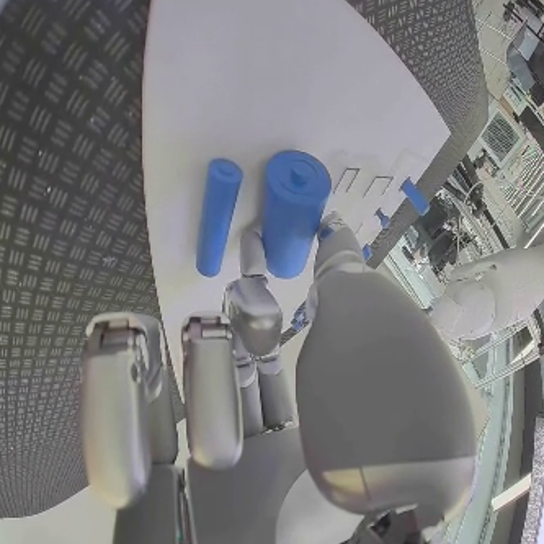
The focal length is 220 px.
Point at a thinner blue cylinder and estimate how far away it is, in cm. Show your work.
Location: (219, 216)
Edge pixels: (204, 274), (227, 160)
Size in pixels = √((227 − 204)² + (274 − 160)²) = 116 px
Real size ≈ 4.6 cm
Depth = focal length × real size / size in pixels = 220 × 4.6 / 116 = 8.7 cm
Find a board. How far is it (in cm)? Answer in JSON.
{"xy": [275, 54], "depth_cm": 6.4}
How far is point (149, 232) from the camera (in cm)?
8.5
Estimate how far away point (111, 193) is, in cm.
6.2
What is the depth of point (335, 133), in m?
0.12
